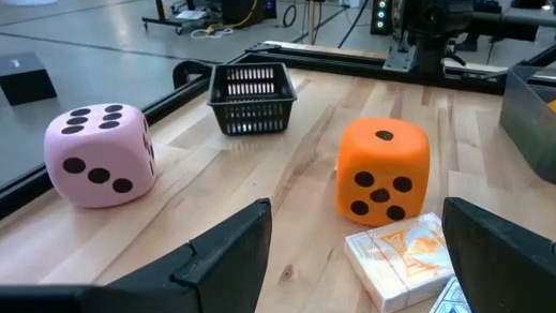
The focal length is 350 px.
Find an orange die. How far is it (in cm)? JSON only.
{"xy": [381, 169], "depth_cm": 29.4}
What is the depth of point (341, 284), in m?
0.275
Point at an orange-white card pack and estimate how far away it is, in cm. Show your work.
Pixel: (404, 264)
Opposite edges: (390, 225), (412, 305)
Size in the image = √((412 − 390)² + (305 − 225)²) = 83 px
Physical size ≈ 6.8 cm
Depth = focal length × physical size / size in the image = 350 × 6.8 / 83 = 28.7 cm
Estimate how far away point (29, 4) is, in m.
4.670
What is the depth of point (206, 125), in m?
0.492
